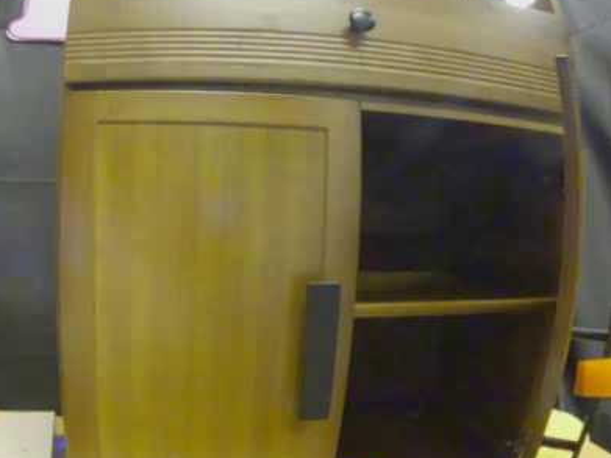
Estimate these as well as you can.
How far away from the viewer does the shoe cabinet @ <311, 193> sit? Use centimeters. 13.9 cm
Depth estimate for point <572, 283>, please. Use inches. 6.3 in
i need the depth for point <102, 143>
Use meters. 0.126 m
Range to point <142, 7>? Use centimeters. 12.7 cm
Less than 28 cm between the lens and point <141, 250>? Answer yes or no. yes
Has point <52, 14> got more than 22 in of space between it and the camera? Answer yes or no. no
